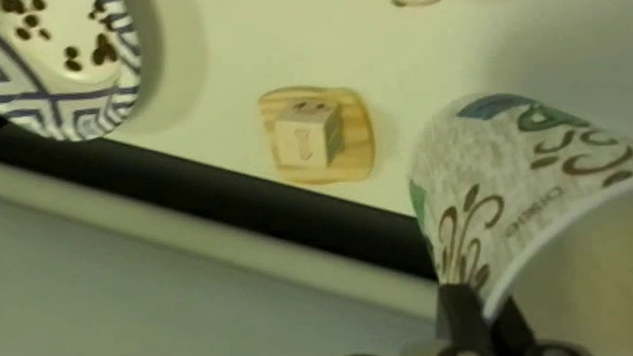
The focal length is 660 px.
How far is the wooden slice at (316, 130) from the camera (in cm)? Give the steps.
Physical size: about 6.2 cm
Edges: (313, 87), (322, 185)
Size in pixels = sqrt((322 - 313)^2 + (185 - 87)^2) = 98 px
Distance = focal length * physical size / size in pixels = 660 * 6.2 / 98 = 41.8 cm
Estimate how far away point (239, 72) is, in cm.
41.1
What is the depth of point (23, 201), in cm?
55.0
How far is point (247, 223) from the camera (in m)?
0.521
